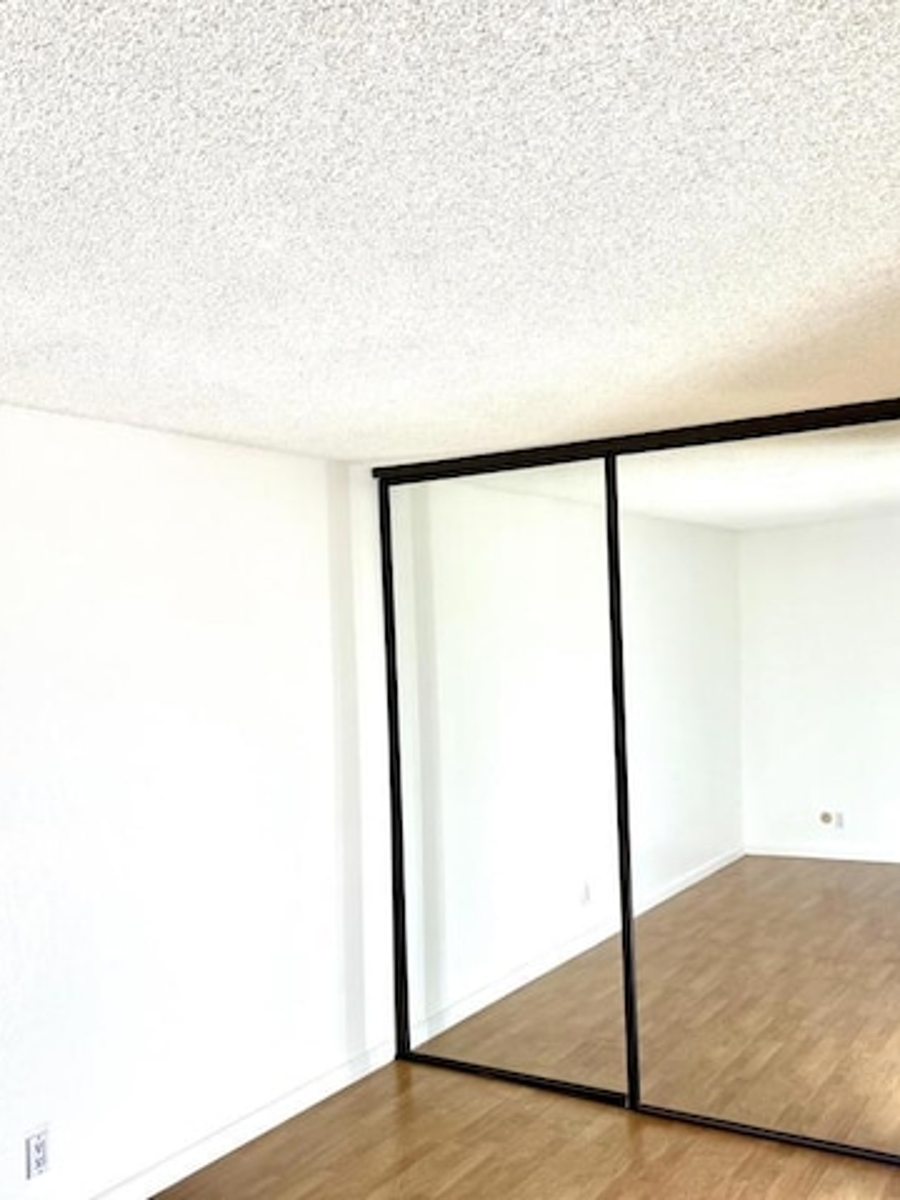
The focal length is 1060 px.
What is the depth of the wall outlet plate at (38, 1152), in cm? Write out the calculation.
Edges: (36, 1130), (36, 1179)
True span ≈ 13.3 cm
Span in the image = 1179 - 1130 = 49 px
Distance = focal length · true span / span in the image = 1060 · 13.3 / 49 = 287.7 cm
